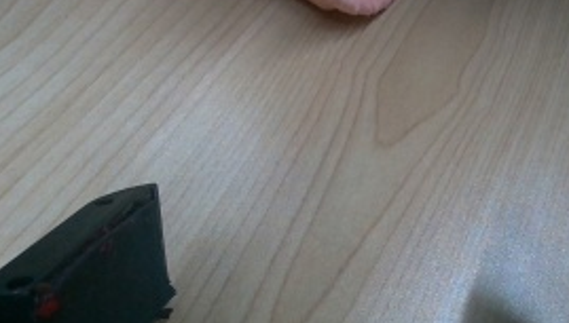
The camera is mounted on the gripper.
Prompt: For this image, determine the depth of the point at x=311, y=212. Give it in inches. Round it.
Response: roughly 4 inches

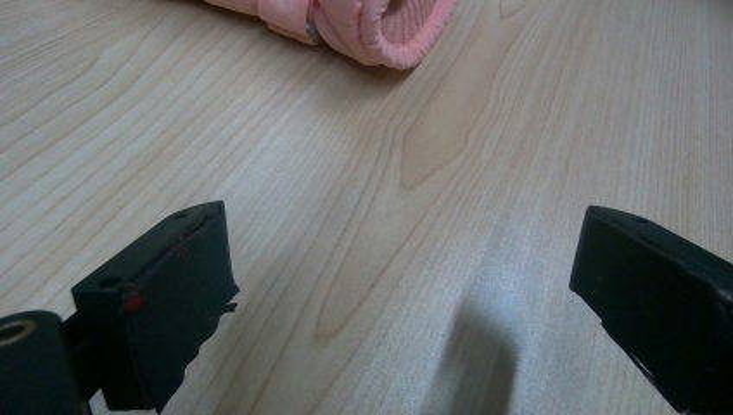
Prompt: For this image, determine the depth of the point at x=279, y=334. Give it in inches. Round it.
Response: roughly 4 inches

